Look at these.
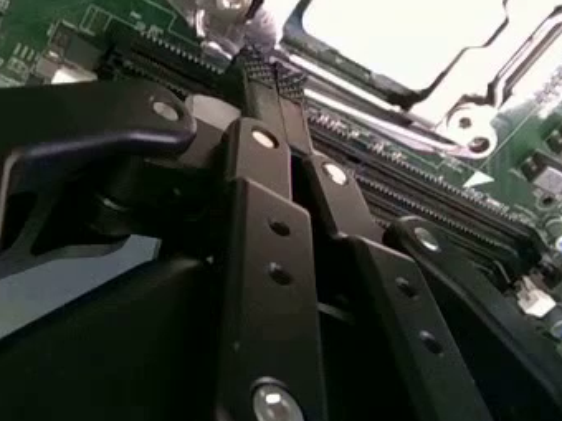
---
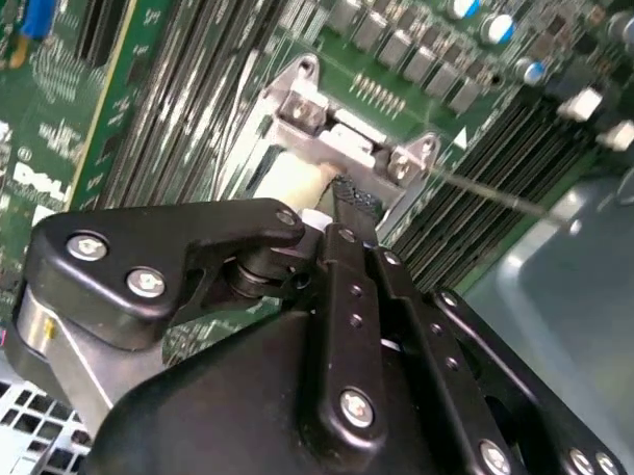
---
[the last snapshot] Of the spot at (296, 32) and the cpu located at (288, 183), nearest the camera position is the spot at (296, 32).
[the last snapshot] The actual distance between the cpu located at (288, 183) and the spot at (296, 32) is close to 54 millimeters.
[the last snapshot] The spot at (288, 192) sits 166 millimeters from the camera.
